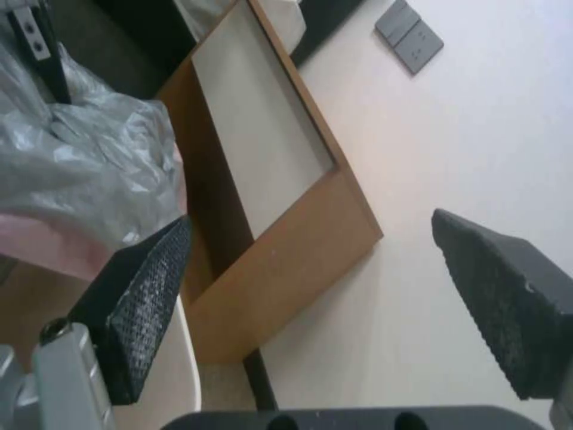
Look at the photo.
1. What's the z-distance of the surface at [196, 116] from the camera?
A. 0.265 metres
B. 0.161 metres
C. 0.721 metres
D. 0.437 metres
C. 0.721 metres
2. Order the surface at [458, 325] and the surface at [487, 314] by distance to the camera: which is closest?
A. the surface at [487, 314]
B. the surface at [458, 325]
A. the surface at [487, 314]
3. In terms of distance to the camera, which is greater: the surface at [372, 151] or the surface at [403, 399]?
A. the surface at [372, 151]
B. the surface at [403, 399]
A. the surface at [372, 151]
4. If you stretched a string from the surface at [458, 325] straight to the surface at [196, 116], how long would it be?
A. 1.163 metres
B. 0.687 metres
B. 0.687 metres
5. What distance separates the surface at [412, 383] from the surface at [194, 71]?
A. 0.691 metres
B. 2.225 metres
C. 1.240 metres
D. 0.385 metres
A. 0.691 metres
